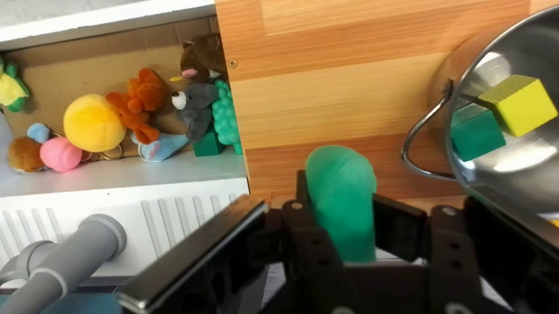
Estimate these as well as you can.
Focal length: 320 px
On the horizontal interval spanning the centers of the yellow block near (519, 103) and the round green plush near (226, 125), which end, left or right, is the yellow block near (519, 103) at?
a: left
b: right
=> b: right
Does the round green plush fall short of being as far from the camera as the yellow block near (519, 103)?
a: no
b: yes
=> a: no
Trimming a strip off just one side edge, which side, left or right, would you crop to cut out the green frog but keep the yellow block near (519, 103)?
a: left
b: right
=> a: left
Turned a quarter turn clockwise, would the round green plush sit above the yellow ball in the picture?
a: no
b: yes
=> a: no
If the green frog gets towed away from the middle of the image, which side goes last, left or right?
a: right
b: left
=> a: right
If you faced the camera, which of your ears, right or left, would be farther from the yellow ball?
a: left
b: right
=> a: left
